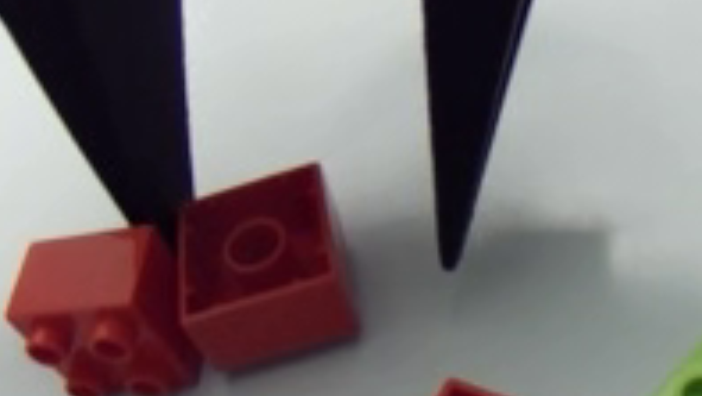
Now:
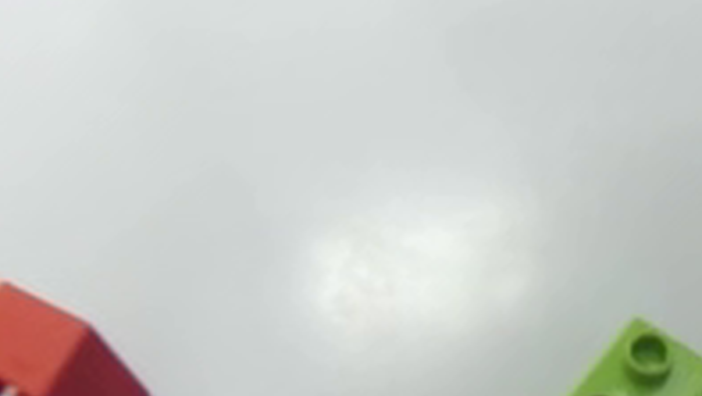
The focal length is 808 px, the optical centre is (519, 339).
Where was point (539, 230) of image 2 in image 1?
[632, 198]
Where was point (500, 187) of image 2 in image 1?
[592, 155]
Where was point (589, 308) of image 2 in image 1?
[684, 277]
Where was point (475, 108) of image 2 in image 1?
[566, 78]
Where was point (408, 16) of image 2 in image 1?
out of view
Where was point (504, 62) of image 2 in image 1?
[595, 35]
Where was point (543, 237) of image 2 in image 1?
[636, 205]
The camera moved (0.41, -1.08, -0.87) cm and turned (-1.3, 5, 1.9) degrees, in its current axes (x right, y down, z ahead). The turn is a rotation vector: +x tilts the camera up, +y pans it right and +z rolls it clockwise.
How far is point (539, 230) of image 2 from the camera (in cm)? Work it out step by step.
Same point in image 1: (632, 198)
Lens distortion: small
Without the rotation = (632, 198) rotated by (1.3, -5, -1.9) degrees = (556, 178)
Parallax in y = 178 − 230 = -52 px
Pixels from centre = 178 − 339 = -161 px
Depth = (focal length × move down − pixels from centre × move ahead) ÷ parallax = (808 × (-1.08) − (-161) × (-0.87)) ÷ (-52) = (-872.64 − 140.07) ÷ (-52) = -1012.71 ÷ (-52) = 19.5 cm
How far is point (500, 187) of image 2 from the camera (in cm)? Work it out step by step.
Same point in image 1: (592, 155)
Lens distortion: small
Without the rotation = (592, 155) rotated by (1.3, -5, -1.9) degrees = (515, 135)
Parallax in y = 135 − 187 = -52 px
Pixels from centre = 135 − 339 = -204 px
Depth = (focal length × move down − pixels from centre × move ahead) ÷ parallax = (808 × (-1.08) − (-204) × (-0.87)) ÷ (-52) = (-872.64 − 177.48) ÷ (-52) = -1050.12 ÷ (-52) = 20.2 cm
